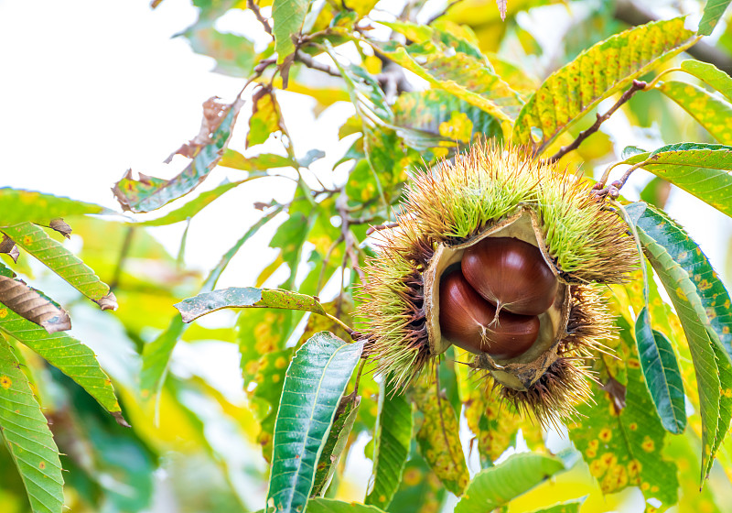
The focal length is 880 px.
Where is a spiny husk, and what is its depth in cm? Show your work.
Pixel: (470, 215)
Edges: (363, 287), (629, 237)
Size in pixels = sqrt((629 - 363)^2 + (287 - 237)^2) = 271 px
Real size ≈ 8.7 cm
Distance from the camera = focal length * real size / size in pixels = 880 * 8.7 / 271 = 28.3 cm
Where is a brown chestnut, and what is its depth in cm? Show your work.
Pixel: (480, 322)
Edges: (440, 297), (528, 348)
Size in pixels = sqrt((528 - 440)^2 + (348 - 297)^2) = 102 px
Real size ≈ 3.3 cm
Distance from the camera = focal length * real size / size in pixels = 880 * 3.3 / 102 = 28.5 cm
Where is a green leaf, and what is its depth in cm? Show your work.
Pixel: (686, 306)
Edges: (651, 207), (712, 458)
Size in pixels = sqrt((712 - 651)^2 + (458 - 207)^2) = 258 px
Real size ≈ 7.4 cm
Distance from the camera = focal length * real size / size in pixels = 880 * 7.4 / 258 = 25.2 cm
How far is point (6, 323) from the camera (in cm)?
26.6
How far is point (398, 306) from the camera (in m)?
0.286
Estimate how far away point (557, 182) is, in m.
0.278
